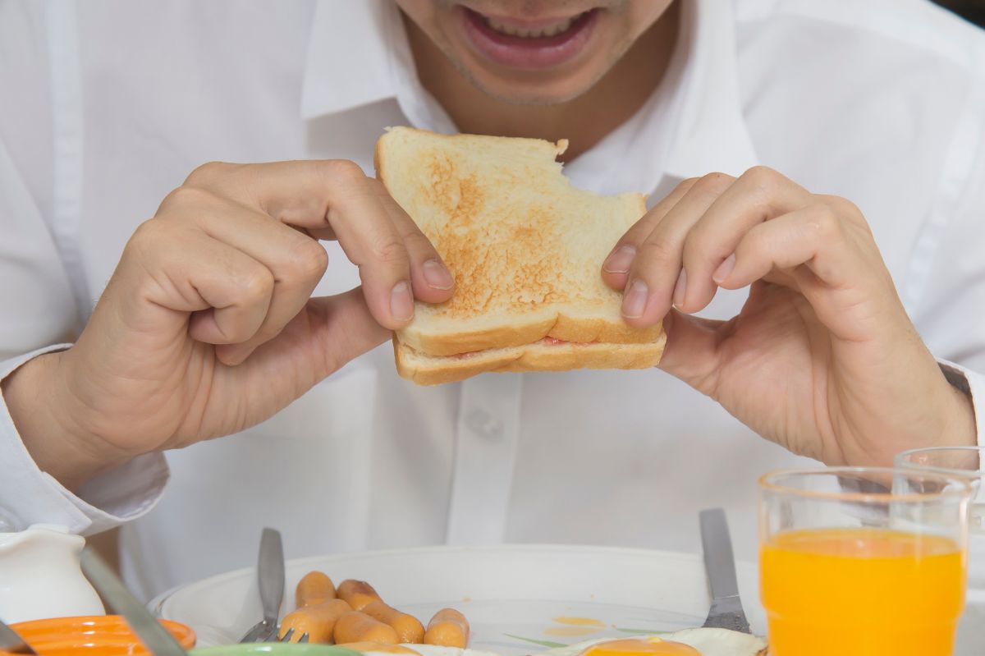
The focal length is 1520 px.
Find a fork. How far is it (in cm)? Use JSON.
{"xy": [268, 587], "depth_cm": 59.1}
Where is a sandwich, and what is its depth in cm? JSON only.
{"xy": [511, 259], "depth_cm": 67.4}
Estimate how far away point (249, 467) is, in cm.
85.3
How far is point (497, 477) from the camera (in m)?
0.816
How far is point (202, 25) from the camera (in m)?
0.813
